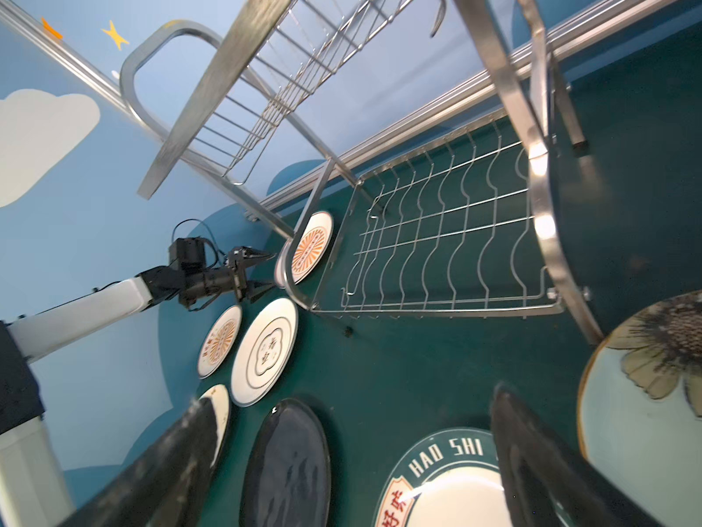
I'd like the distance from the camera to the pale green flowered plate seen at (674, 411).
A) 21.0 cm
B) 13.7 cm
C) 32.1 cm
A
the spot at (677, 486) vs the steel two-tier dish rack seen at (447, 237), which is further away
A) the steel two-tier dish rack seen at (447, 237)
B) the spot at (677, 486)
A
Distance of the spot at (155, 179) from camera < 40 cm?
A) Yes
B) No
A
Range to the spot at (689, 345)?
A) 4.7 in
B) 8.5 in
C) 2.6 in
B
